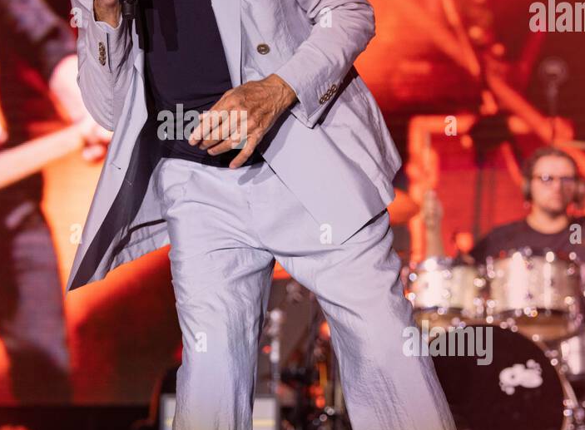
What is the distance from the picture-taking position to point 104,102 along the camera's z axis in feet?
7.82

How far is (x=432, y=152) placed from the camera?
18.8ft

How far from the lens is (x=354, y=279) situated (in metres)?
2.22

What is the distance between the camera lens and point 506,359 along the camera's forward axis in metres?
5.05

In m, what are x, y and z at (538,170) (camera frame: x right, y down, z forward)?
(1.14, -0.21, 5.61)

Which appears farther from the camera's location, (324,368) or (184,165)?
(324,368)

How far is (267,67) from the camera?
89.2 inches

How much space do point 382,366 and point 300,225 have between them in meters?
0.30

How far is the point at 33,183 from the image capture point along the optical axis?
5675 mm

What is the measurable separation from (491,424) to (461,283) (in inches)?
25.1

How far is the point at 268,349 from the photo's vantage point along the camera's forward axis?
5872 millimetres

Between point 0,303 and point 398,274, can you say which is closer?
point 398,274

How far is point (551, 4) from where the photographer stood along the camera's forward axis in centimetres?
569

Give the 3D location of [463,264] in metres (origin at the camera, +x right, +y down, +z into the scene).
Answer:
(0.75, 0.22, 5.39)

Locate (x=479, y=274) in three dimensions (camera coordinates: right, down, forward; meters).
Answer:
(0.83, 0.26, 5.38)

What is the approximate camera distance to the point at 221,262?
2246mm

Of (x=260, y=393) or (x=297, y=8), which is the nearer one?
(x=297, y=8)

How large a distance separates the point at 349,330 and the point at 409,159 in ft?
11.7

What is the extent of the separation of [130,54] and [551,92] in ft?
12.3

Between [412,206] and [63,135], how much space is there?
1.71 metres

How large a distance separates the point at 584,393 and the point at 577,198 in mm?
891
